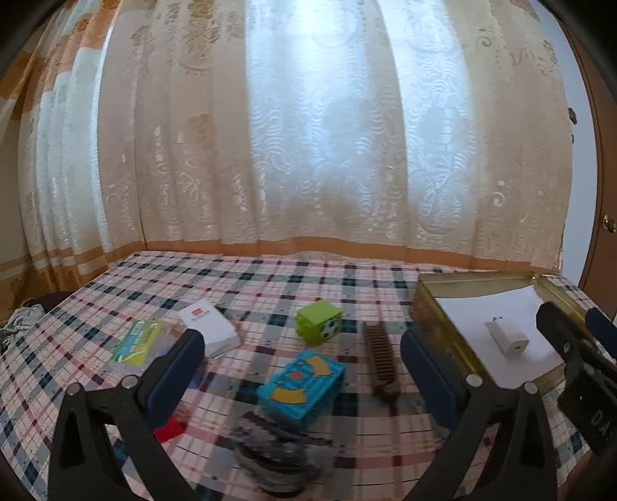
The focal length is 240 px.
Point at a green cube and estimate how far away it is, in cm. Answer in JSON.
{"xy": [319, 321], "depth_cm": 23.0}
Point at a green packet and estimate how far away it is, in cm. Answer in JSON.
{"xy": [139, 340], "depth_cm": 19.3}
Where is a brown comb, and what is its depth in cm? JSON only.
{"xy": [380, 356], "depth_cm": 20.1}
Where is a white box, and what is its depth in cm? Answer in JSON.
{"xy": [210, 321], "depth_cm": 23.2}
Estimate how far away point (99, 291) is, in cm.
32.1
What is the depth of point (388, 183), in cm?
35.9
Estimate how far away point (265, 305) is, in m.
0.311
